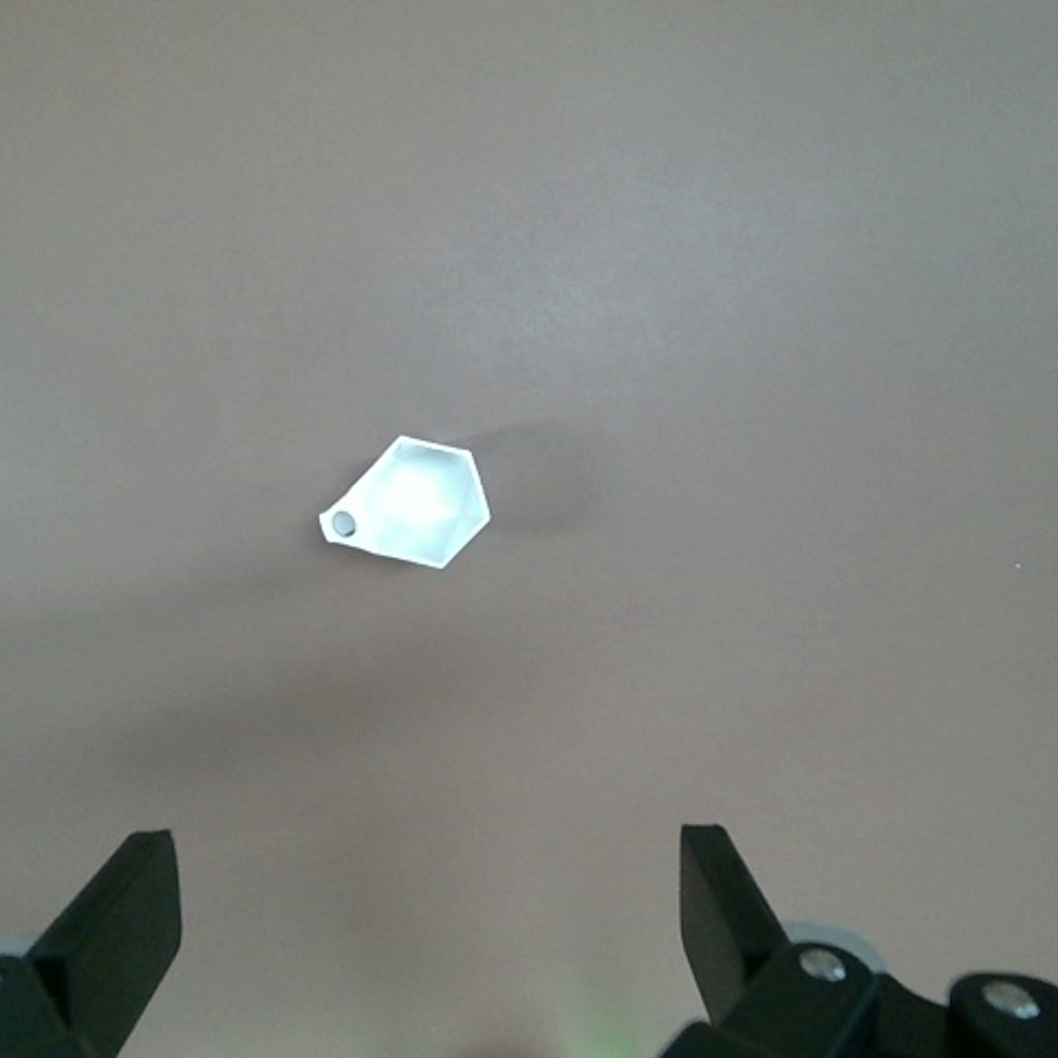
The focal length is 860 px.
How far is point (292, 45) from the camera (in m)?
0.585
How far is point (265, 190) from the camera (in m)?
0.600
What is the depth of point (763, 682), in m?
0.653
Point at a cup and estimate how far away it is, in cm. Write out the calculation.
Pixel: (413, 503)
Opposite edges: (370, 553), (470, 453)
Apparent size = √((470 - 370)² + (553 - 453)²) = 141 px
True size ≈ 10.3 cm
Depth = focal length × true size / apparent size = 860 × 10.3 / 141 = 62.8 cm
